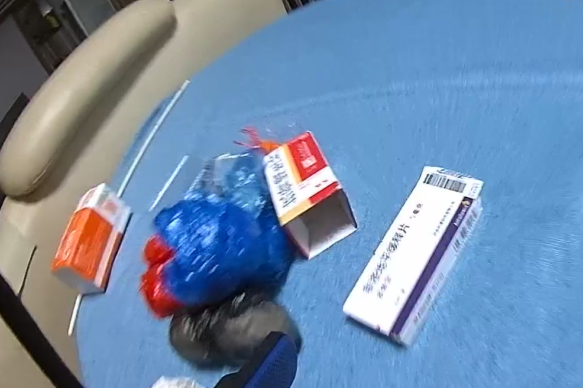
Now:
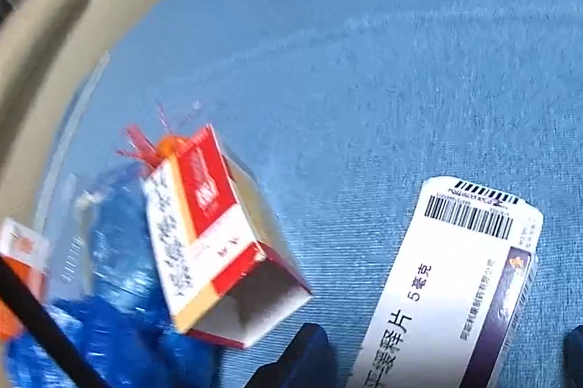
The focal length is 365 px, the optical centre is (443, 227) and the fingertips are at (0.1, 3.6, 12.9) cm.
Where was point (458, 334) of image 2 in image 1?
[432, 232]
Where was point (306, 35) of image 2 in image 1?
[363, 91]
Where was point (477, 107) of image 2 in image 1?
[462, 137]
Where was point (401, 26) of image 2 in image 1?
[424, 91]
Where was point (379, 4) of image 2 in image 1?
[412, 71]
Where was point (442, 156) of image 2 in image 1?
[438, 162]
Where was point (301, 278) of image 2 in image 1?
[352, 217]
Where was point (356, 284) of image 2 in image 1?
[383, 223]
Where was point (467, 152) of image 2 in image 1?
[452, 160]
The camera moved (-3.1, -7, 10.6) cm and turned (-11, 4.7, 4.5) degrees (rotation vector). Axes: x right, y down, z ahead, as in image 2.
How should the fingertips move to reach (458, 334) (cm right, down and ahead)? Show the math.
Match in image 1: (432, 232)
Lens distortion: small
With the camera's turn undone = (432, 232) rotated by (11, -4.7, -4.5) degrees = (399, 163)
Shift in y = 163 - 334 = -171 px
Pixels from centre = 163 - 227 = -64 px
Depth = (focal length * move down - pixels from centre * move ahead) / shift = (365 * (-7) - (-64) * 10.6) / (-171) = (-2555 - (-678.4)) / (-171) = -1876.6 / (-171) = 11.0 cm
Right of the camera = (x - centre x) * depth / focal length = (458 - 443) * 11.0 / 365 = 0.5 cm
Down from the camera = (y - centre y) * depth / focal length = (334 - 227) * 11.0 / 365 = 3.2 cm
Offset = (right, down, depth) - fingertips = (0.5, 3.2, 11.0) - (0.1, 3.6, 12.9) = (0.4, -0.4, -1.9) cm
Would the fingertips close on that exact spot? yes
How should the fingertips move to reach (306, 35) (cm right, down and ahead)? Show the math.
Match in image 1: (363, 91)
Lens distortion: too large to triangulate
Estimated depth ≈ 21.4 cm
Right of the camera ≈ -9.5 cm
Down from the camera ≈ -13.4 cm
Offset = (right, down, depth) - fingertips = (-9.5, -13.4, 21.4) - (0.1, 3.6, 12.9) = (-9.6, -17.0, 8.5) cm
Would the fingertips close on that exact spot? no
